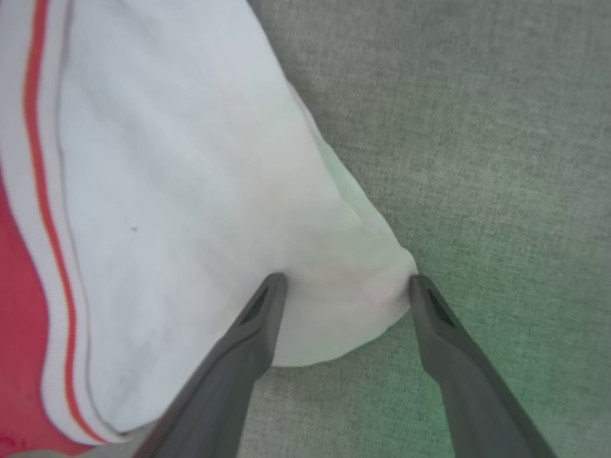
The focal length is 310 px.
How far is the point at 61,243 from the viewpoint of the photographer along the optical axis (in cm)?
11.2

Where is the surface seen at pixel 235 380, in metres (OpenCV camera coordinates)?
(-0.016, 0.034, 0.070)

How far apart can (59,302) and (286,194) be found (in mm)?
87

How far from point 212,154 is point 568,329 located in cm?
12.4

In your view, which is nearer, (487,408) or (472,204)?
(487,408)

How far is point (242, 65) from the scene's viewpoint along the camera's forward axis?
9.8 cm

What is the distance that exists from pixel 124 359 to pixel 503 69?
0.502ft

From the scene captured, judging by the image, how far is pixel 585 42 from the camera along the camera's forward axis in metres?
0.086

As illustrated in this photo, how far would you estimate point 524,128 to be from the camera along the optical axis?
0.289 ft

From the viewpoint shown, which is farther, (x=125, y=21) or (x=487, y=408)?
(x=125, y=21)

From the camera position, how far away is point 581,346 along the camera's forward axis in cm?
8.5

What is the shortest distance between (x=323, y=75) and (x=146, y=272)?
0.278 ft

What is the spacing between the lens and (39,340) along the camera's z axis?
4.47 inches

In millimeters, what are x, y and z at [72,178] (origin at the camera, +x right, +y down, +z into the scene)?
(-75, -16, 111)

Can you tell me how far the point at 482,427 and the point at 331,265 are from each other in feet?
0.188

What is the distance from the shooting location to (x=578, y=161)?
0.085 meters

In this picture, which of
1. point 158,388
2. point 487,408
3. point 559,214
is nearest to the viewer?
point 487,408

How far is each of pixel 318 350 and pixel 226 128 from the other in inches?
2.98

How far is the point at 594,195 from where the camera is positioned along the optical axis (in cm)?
8.4

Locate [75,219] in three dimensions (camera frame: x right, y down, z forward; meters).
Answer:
(-0.076, -0.003, 0.111)

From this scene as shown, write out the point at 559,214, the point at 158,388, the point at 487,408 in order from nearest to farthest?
the point at 487,408, the point at 559,214, the point at 158,388

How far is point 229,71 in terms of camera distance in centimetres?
9.9
